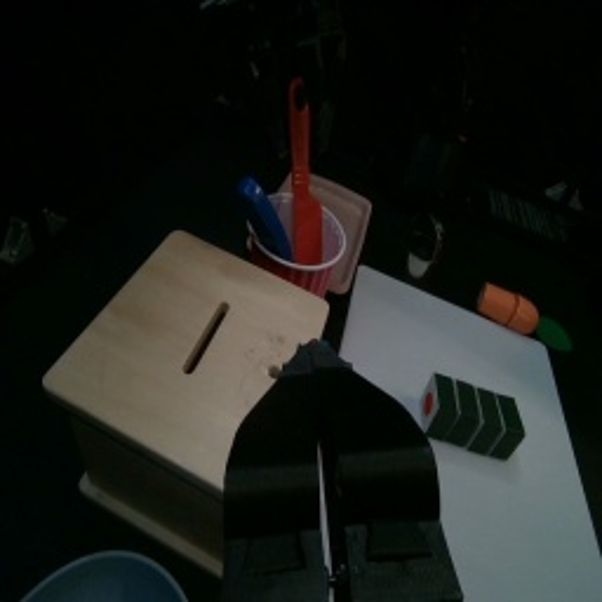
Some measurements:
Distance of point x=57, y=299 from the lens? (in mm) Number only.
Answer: 398
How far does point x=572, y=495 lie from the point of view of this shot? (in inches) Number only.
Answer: 14.8
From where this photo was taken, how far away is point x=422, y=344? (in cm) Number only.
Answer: 46.4
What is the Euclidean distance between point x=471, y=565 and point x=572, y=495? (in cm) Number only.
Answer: 15.2
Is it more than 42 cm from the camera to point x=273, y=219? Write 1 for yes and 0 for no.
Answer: 0
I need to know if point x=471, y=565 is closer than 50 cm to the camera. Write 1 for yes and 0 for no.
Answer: 1
